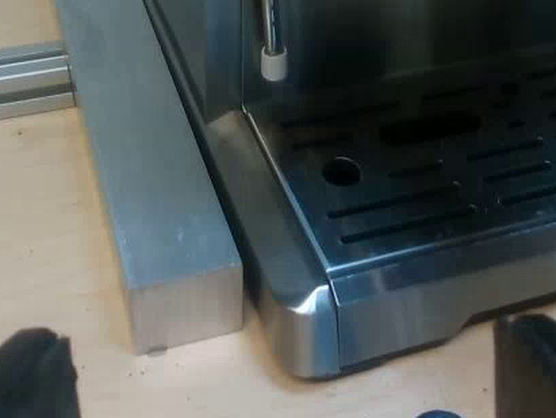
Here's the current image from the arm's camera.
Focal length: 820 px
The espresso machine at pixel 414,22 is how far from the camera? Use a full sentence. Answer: From the viewpoint of this photo, the espresso machine at pixel 414,22 is 41.8 centimeters away.
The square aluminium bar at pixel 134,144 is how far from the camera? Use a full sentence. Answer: From the viewpoint of this photo, the square aluminium bar at pixel 134,144 is 40.5 centimeters away.
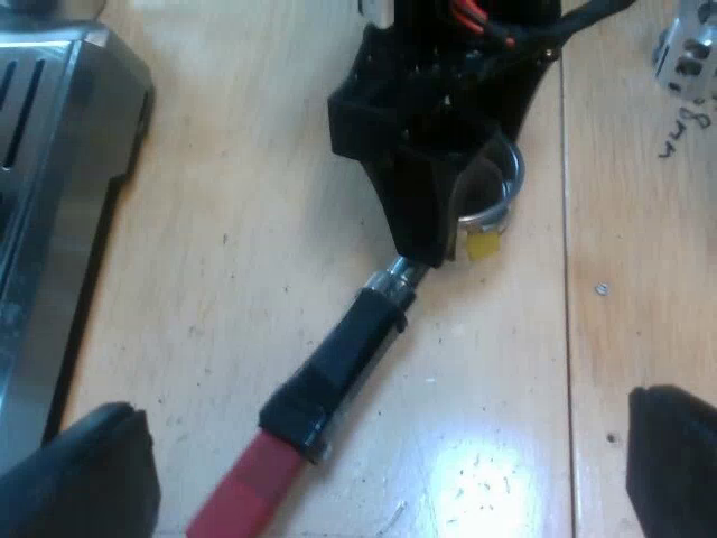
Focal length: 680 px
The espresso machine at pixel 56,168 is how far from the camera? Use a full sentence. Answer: From the viewpoint of this photo, the espresso machine at pixel 56,168 is 31.9 centimeters away.
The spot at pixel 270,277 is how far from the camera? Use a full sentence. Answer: From the viewpoint of this photo, the spot at pixel 270,277 is 34.6 centimeters away.
